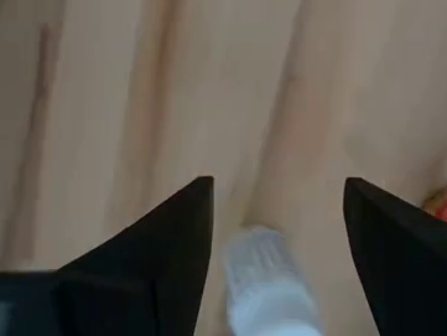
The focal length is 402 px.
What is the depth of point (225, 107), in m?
0.26
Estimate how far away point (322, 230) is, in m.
0.30
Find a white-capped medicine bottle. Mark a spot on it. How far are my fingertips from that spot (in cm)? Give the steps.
Where the fingertips would meet: pixel (286, 199), depth ~ 11.0 cm
White-capped medicine bottle: pixel (265, 299), depth ~ 21.6 cm
Ahead = object depth - fingertip depth = 21.6 - 11.0 = 10.6 cm
Right of the fingertips ~ -0.1 cm
Down from the fingertips ~ 7.3 cm
Straight-line distance = sqrt(ahead**2 + right**2 + down**2) = sqrt(10.6**2 + (-0.1)**2 + 7.3**2) = 12.9 cm
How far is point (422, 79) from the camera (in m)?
0.28
